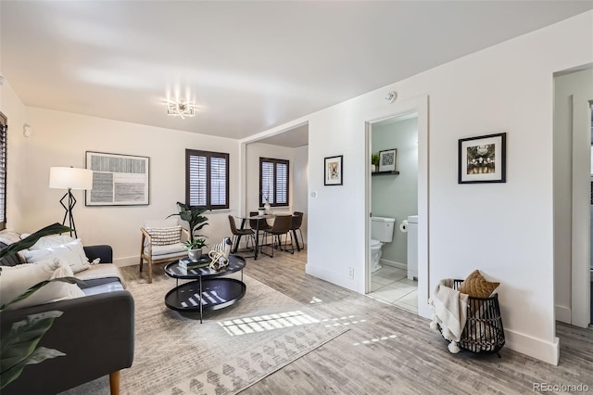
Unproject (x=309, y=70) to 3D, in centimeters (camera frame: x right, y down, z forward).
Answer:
(12, -122, 249)

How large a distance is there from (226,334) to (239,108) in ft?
9.08

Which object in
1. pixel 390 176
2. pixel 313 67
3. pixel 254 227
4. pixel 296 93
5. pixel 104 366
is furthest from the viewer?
pixel 254 227

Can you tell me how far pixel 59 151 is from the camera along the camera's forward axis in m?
3.76

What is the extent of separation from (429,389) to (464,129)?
6.59 ft

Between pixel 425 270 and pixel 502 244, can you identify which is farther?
pixel 425 270

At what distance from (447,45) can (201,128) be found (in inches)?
155

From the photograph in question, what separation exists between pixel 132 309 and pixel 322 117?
306 centimetres

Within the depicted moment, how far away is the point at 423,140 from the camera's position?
2.50 meters

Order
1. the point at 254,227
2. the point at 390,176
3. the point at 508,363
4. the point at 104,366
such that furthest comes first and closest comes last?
the point at 254,227 > the point at 390,176 > the point at 508,363 > the point at 104,366

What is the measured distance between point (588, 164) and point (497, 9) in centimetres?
167

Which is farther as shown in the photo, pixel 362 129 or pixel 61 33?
pixel 362 129

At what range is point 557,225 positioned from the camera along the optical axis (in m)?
2.42

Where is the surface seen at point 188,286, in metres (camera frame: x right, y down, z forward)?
(-1.30, 1.06, 3.09)

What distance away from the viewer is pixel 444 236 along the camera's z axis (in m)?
2.37

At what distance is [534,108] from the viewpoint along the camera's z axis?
74.9 inches

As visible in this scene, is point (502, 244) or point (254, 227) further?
point (254, 227)

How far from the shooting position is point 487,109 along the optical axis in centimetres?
212

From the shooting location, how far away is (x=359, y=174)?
10.3 feet

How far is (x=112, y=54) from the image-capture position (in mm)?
2176

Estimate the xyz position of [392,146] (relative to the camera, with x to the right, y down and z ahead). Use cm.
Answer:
(162, -87, 434)

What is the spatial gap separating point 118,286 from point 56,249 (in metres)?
0.79

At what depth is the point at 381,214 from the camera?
14.7ft
